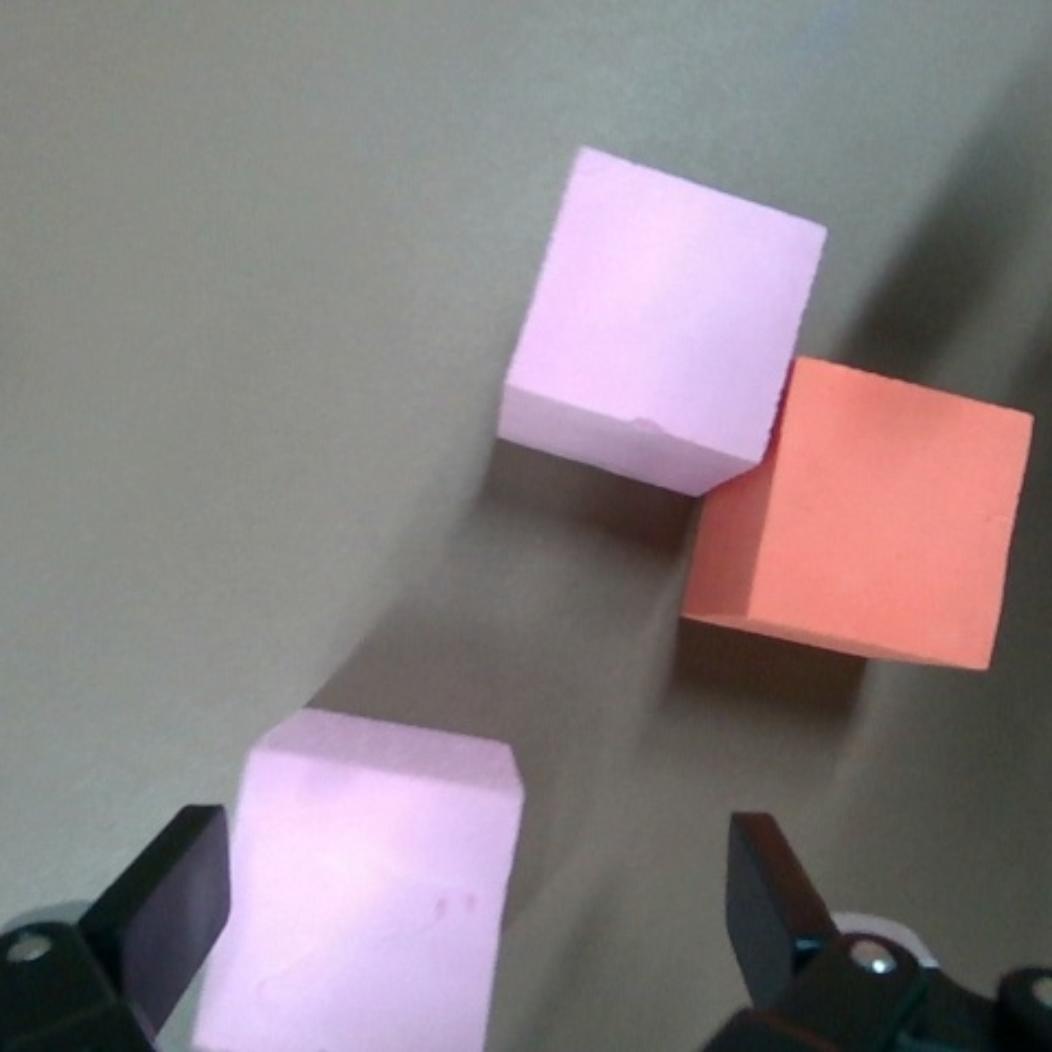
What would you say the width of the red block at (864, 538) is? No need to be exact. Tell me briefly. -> Something like 7 centimetres.
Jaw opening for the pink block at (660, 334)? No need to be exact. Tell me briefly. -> I'd put it at 6 centimetres.
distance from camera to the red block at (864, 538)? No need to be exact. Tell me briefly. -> Estimated at 19 centimetres.
